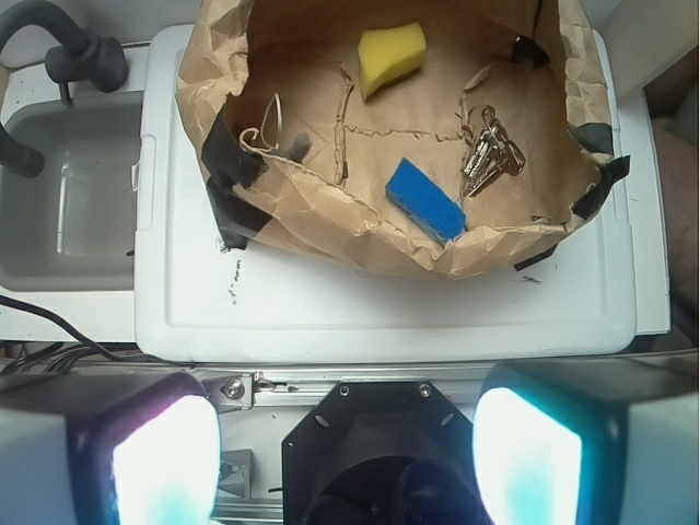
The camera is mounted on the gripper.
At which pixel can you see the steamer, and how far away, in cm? Not visible.
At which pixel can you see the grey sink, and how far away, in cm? [77, 197], 37 cm
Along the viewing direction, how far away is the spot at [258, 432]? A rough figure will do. 28 cm.
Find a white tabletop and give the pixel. [382, 306]
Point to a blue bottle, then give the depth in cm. Blue bottle not found.
